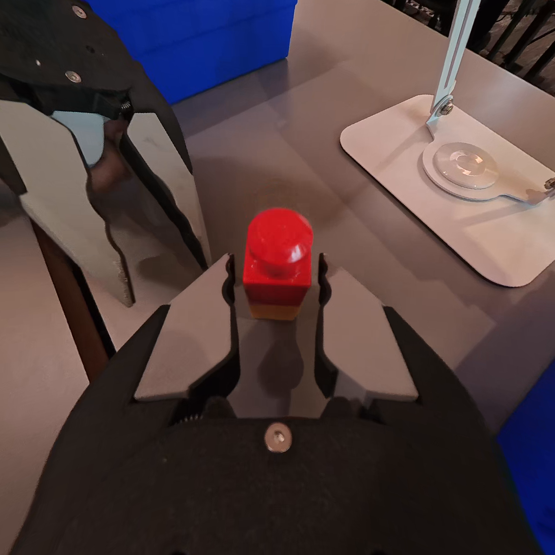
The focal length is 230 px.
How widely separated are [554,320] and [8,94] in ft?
1.187

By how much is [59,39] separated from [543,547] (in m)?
0.299

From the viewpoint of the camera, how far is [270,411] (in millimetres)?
150

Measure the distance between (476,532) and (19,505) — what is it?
0.211 metres

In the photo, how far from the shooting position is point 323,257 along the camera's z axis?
0.128m

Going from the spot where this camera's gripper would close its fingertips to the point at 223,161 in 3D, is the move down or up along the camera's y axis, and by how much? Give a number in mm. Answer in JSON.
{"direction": "up", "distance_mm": 105}

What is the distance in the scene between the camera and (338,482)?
4.3cm

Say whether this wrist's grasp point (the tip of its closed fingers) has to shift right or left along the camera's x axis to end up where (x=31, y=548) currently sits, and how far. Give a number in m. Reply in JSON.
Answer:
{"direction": "left", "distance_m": 0.041}

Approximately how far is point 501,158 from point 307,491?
35.3 centimetres

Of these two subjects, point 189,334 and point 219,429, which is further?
point 189,334

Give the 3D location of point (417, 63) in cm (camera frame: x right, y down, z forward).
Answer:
(19.8, -30.3, 32.9)

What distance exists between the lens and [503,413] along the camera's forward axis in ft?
0.507

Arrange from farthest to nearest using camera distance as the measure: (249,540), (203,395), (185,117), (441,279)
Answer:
(185,117) → (441,279) → (203,395) → (249,540)

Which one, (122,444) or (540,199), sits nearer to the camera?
(122,444)

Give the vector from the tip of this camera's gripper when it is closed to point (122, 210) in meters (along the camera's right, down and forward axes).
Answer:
(-0.138, -0.046, 0.056)

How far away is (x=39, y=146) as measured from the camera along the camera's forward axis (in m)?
0.104

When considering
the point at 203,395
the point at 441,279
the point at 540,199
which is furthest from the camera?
the point at 540,199

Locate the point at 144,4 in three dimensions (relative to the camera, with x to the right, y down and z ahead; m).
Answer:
(-0.109, -0.223, 0.190)

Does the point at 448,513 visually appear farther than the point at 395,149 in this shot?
No

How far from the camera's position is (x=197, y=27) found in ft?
0.742

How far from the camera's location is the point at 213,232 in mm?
203

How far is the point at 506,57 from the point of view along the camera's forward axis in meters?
1.603

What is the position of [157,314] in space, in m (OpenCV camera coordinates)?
(-0.045, 0.014, 0.087)

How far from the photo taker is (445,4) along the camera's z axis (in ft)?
3.675

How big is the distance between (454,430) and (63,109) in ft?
0.696

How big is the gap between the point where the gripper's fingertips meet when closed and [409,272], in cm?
11.9

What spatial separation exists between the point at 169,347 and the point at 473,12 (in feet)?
0.993
